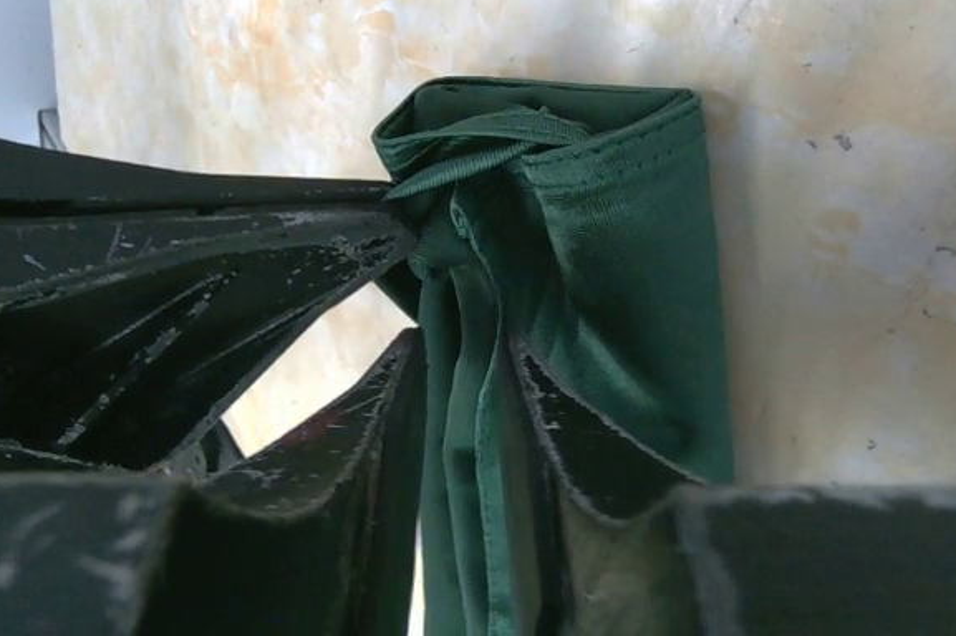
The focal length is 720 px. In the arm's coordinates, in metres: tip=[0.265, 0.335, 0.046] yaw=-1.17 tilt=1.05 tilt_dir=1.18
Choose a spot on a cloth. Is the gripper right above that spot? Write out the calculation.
Cloth: at (550, 173)
Going straight down, the gripper lands at: (475, 338)
Offset right in the image ≈ 0.021 m
Offset up in the image ≈ 0.037 m
Image right, in the arm's axes = (cos(yaw), sin(yaw)) = (cos(-1.17), sin(-1.17)) = (0.390, -0.921)
Image up, in the arm's axes = (-sin(yaw), cos(yaw)) = (0.921, 0.390)
Move = offset right × image right + offset up × image up = 0.021 × (0.390, -0.921) + 0.037 × (0.921, 0.390) = (0.042, -0.005) m
New position = tip + move = (0.265, 0.335) + (0.042, -0.005) = (0.307, 0.330) m
Distance to move = √(0.042² + (-0.005)²) = 0.042 m
Lined up (within 0.02 m)? 0.042 ≥ 0.02, so no
